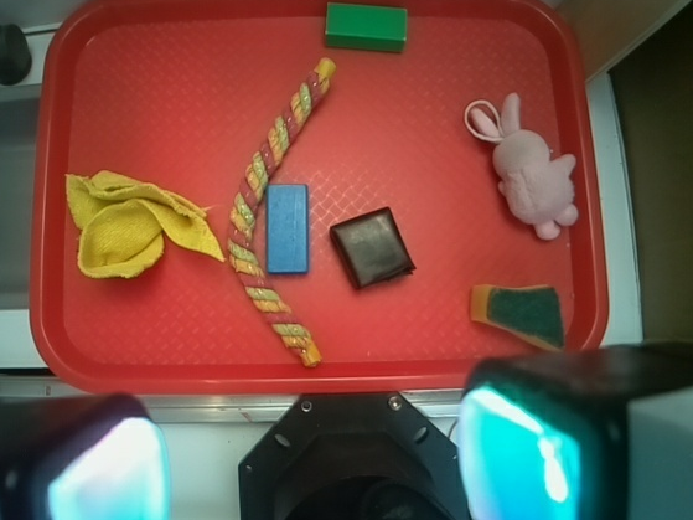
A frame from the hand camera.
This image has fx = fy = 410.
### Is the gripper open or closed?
The gripper is open, with its two fingers wide apart.

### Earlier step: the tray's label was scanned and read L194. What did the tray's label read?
The tray's label read L194.

### How long would a straight line from the red tray near <314, 371> to the surface at <570, 62> be? Report lengths in millimetres.
~303 mm

### Does the gap between the lens and the surface at <46, 31> exceed 500 mm?
nope

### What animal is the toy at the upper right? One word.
Rabbit

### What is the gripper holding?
The gripper isn't holding anything.

### Estimate the distance from the camera to the yellow cloth near <130, 226>. Report lengths in millimetres.
Roughly 268 mm from the viewpoint.

### Guess how far the red tray near <314, 371> is from the lens. Report lengths in millimetres.
That's 278 mm.

